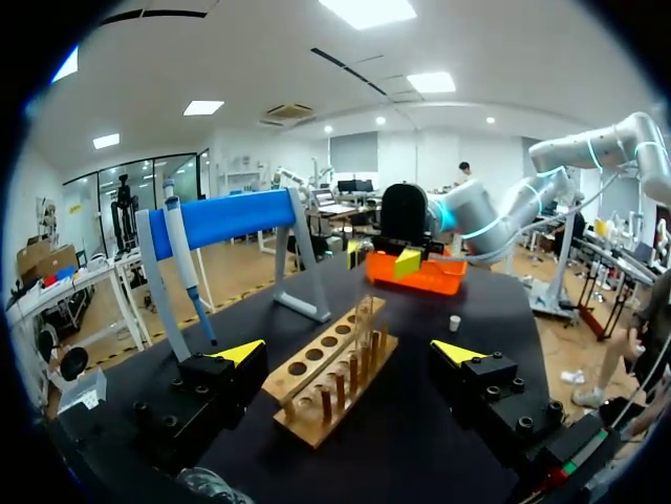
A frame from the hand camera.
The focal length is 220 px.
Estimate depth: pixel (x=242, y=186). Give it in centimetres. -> 427.0 cm
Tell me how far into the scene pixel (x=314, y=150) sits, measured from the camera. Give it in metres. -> 5.622 m
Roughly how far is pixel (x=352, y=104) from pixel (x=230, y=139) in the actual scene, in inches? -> 104.7 in
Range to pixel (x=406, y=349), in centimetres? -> 37.0 cm
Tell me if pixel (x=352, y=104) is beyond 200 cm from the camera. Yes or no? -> Yes
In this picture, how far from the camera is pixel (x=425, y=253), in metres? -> 0.300 m
